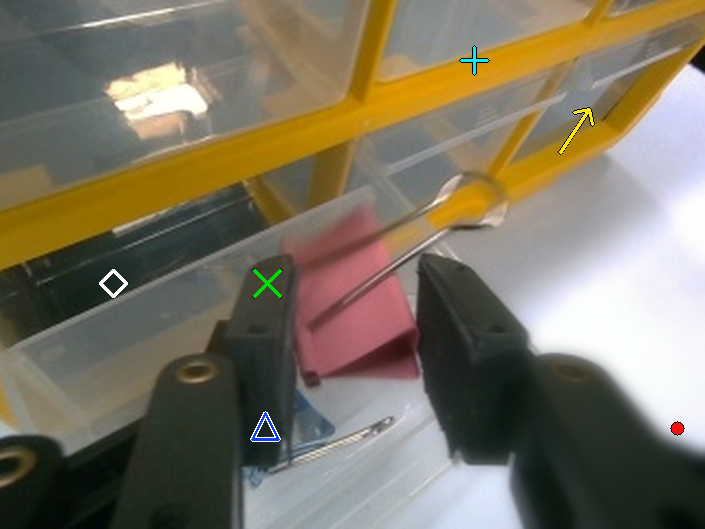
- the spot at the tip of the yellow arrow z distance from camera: 30.5 cm.
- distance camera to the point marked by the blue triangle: 7.5 cm.
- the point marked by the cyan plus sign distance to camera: 17.7 cm.
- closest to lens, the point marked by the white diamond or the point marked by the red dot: The point marked by the white diamond.
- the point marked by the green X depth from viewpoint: 9.2 cm.
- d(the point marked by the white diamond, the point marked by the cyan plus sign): 17.5 cm.
